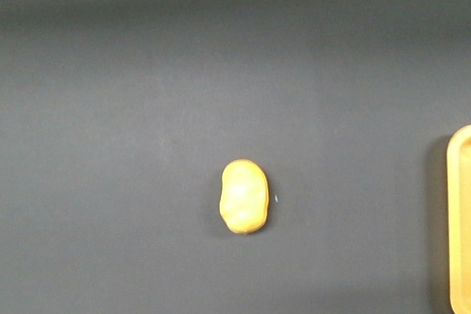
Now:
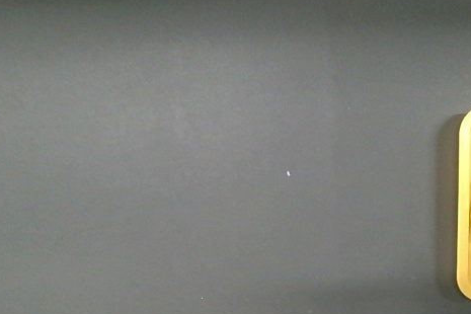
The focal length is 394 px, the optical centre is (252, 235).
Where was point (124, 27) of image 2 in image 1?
[105, 55]
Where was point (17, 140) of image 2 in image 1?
out of view
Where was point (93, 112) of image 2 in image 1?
[76, 141]
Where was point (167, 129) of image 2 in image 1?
[152, 156]
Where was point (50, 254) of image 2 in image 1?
[33, 286]
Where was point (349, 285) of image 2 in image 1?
[342, 309]
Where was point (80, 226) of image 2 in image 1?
[64, 257]
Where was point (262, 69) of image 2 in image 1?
[247, 94]
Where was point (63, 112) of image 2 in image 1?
[44, 142]
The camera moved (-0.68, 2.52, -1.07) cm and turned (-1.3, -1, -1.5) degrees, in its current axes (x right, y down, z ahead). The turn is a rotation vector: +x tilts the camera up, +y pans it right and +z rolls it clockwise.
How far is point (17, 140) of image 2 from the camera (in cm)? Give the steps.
Match in image 1: out of view, so can't triangulate
Depth by eye ≈ 56.8 cm
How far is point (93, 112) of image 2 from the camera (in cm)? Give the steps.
Match in image 1: (76, 141)
Lens distortion: small
Without the rotation = (76, 141) rotated by (1.3, 1, 1.5) degrees = (86, 128)
Disparity in y = 128 − 112 = 16 px
Pixels from centre = 128 − 235 = -107 px
Depth = (focal length × move down − pixels from centre × move ahead) / disparity = (394 × 2.52 − (-107) × (-1.07)) / 16 = (992.88 − 114.49) / 16 = 878.39 / 16 = 54.9 cm
